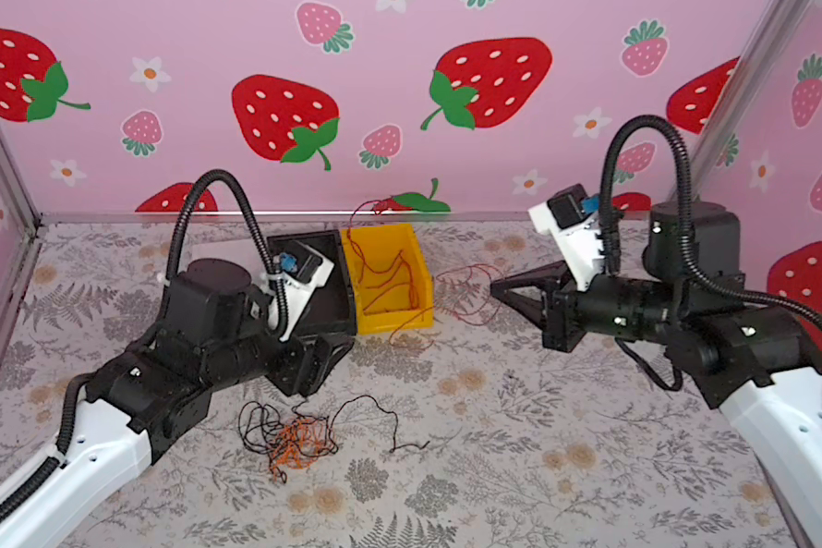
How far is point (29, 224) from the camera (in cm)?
124.3
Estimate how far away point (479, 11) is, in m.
0.98
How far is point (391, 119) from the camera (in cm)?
111.9
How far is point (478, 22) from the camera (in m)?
0.99
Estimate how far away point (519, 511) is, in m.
0.89
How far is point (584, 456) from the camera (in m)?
0.94
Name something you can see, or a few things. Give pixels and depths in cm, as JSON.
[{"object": "red cable", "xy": [378, 272], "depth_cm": 114.4}, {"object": "yellow plastic bin", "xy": [392, 285], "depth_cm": 110.2}]
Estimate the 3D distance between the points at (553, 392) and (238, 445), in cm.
47.5
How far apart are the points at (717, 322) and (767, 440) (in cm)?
9.1
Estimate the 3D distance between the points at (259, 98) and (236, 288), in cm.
59.6
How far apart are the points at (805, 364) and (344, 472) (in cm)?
57.5
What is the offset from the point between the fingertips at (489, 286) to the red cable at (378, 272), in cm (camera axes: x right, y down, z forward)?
-7.9, -2.2, 43.0
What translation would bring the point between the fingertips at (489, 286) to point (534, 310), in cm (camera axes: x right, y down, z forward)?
3.8, 2.3, -2.8
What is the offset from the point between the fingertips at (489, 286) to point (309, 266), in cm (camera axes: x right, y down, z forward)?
-19.0, -2.0, -7.6
